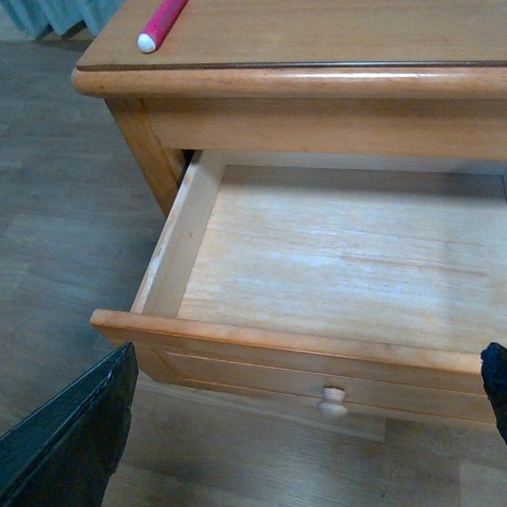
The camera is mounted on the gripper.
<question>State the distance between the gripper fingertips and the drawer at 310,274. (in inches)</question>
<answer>13.3in</answer>
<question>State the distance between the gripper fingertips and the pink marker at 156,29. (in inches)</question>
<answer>13.8in</answer>
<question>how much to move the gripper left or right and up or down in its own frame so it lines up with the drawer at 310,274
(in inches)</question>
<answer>right: 1.4in, down: 6.4in</answer>
